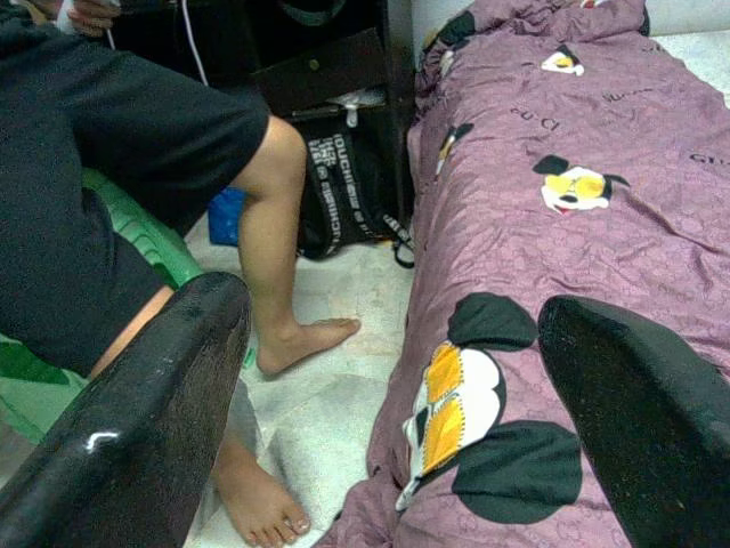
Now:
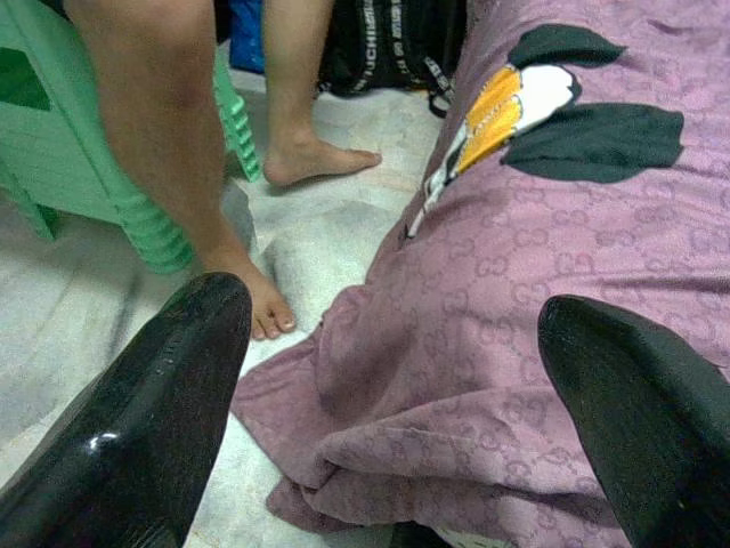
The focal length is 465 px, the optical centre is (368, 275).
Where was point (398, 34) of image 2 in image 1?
[356, 205]
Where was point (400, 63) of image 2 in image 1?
[363, 226]
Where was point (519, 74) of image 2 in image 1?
[459, 354]
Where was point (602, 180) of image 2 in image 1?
[527, 522]
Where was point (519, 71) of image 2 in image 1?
[459, 349]
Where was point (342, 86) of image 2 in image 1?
[315, 250]
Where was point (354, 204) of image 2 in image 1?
[343, 378]
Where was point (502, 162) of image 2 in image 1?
[453, 490]
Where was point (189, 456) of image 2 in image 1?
on the gripper
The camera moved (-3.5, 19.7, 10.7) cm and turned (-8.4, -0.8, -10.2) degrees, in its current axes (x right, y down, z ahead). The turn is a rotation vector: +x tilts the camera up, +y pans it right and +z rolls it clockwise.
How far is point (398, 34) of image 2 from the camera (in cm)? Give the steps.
Match in image 1: (356, 205)
Lens distortion: small
Corrected for the turn = (356, 205) rotated by (8.4, 0.8, 10.2) degrees = (381, 133)
Shift in y = 133 - 34 = 99 px
Pixels from centre = 133 - 275 = -142 px
Depth = (focal length * move down - pixels from centre * move ahead) / shift = (465 * 19.7 - (-142) * 10.7) / 99 = (9160.5 - (-1519.4)) / 99 = 10679.9 / 99 = 107.9 cm
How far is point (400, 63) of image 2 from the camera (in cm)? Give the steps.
Match in image 1: (363, 226)
Lens distortion: small
Corrected for the turn = (363, 226) rotated by (8.4, 0.8, 10.2) degrees = (385, 156)
Shift in y = 156 - 63 = 93 px
Pixels from centre = 156 - 275 = -119 px
Depth = (focal length * move down - pixels from centre * move ahead) / shift = (465 * 19.7 - (-119) * 10.7) / 93 = (9160.5 - (-1273.3)) / 93 = 10433.8 / 93 = 112.2 cm
